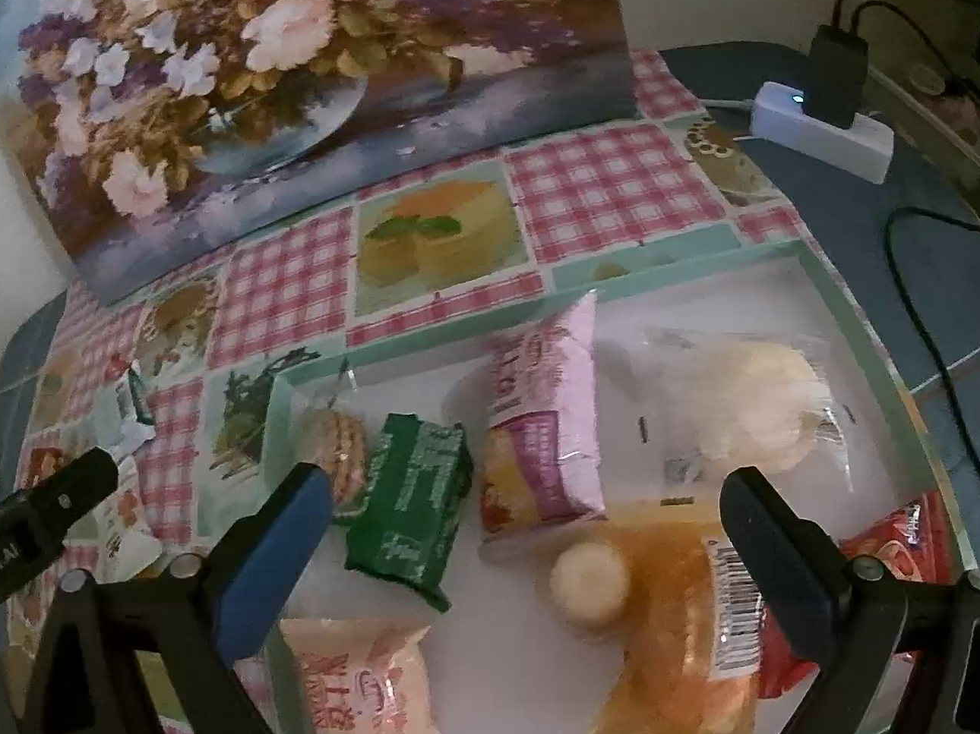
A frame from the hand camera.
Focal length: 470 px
| the pink cake-roll packet at (542,444)_width | 0.043 m. |
| depth to the green packet at (419,478) | 0.183 m. |
| 3D distance between the green packet at (419,478) and the pink cake-roll packet at (542,444) | 0.057 m. |
| the pink cake-roll packet at (542,444) z distance from camera | 0.163 m. |
